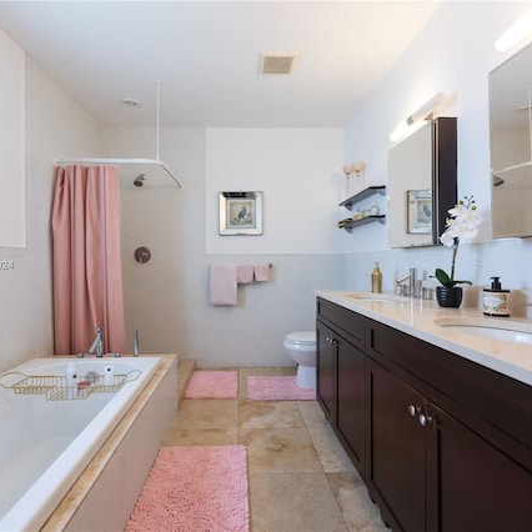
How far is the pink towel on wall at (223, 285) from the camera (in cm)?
308.4
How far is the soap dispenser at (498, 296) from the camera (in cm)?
121.8
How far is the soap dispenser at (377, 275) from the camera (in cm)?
230.9
